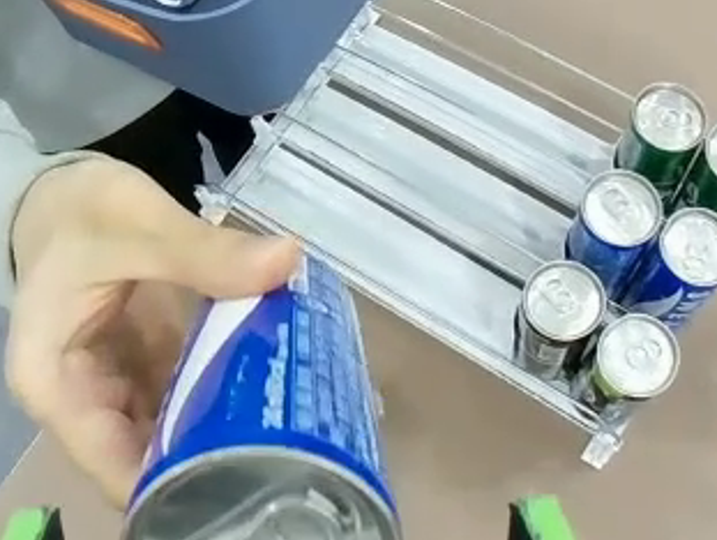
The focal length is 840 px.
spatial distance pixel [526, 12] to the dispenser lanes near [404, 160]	19.0 centimetres
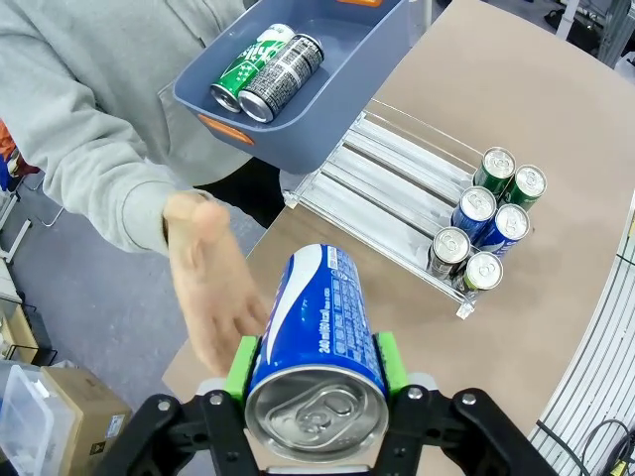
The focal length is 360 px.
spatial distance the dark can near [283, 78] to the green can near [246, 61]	6.0 centimetres
